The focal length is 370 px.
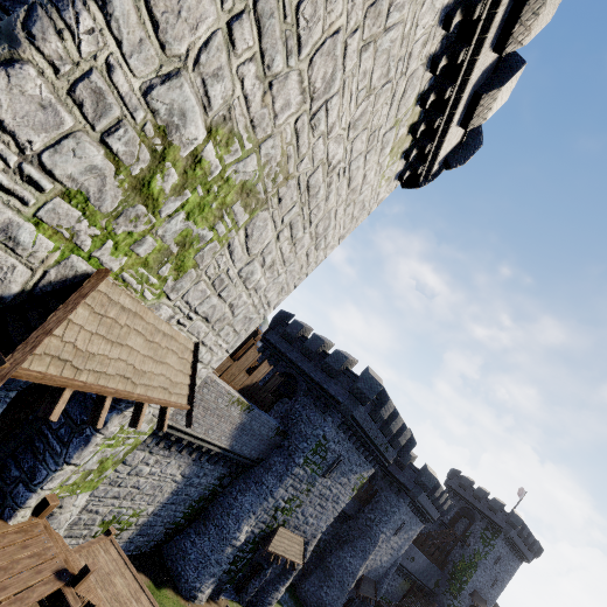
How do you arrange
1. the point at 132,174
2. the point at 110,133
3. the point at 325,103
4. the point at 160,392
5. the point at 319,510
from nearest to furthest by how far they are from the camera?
the point at 110,133 < the point at 132,174 < the point at 325,103 < the point at 160,392 < the point at 319,510

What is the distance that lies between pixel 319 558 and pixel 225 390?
31046mm

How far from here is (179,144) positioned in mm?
4492

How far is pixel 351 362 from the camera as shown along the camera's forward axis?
27.0 meters

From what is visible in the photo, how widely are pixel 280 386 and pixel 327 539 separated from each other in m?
20.0

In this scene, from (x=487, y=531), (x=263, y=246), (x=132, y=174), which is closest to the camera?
(x=132, y=174)

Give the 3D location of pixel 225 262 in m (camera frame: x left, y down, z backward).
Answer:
(1.59, -0.84, -7.38)

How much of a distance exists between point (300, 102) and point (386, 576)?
51.0 m

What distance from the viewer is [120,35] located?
3.16 meters

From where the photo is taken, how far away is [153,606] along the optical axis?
45.5 feet

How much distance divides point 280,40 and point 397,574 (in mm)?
59759

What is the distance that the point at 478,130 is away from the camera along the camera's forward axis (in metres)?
13.7

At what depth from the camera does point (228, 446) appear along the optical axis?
66.5ft

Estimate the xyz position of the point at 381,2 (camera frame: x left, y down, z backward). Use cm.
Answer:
(-118, -467, -568)

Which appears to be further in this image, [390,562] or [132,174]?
[390,562]

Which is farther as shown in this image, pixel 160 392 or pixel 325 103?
pixel 160 392

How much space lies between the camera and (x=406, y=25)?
21.8 feet

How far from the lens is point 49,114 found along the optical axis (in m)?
3.14

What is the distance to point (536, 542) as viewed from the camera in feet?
196

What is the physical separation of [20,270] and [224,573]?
26920mm

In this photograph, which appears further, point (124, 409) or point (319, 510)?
point (319, 510)

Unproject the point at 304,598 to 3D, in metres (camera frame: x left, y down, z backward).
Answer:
(0.15, 27.34, -36.25)

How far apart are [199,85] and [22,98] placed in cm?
188
